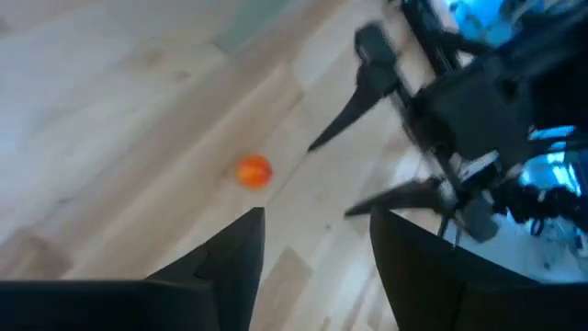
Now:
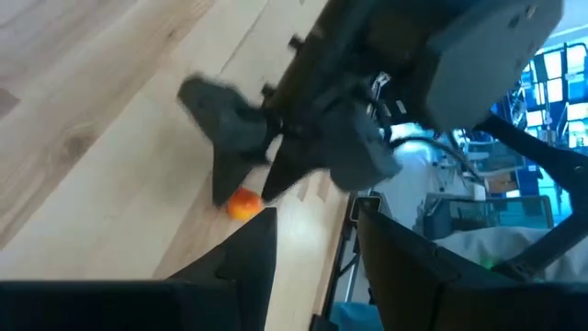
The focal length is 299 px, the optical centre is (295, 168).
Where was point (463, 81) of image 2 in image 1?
moved
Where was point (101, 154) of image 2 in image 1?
hidden
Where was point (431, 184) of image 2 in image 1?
[531, 256]
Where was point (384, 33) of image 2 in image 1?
moved
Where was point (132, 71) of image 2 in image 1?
[181, 216]
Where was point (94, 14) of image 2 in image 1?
[154, 167]
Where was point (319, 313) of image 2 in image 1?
out of view
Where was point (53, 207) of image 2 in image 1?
out of view
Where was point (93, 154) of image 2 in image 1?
hidden
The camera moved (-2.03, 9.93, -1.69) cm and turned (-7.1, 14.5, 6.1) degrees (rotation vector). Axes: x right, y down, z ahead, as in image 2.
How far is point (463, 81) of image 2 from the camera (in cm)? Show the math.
Match in image 1: it moved, so can't triangulate
Depth by eye ≈ 14.5 cm
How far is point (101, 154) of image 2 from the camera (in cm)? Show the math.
Match in image 1: hidden, so can't triangulate
Depth by eye ≈ 20.7 cm
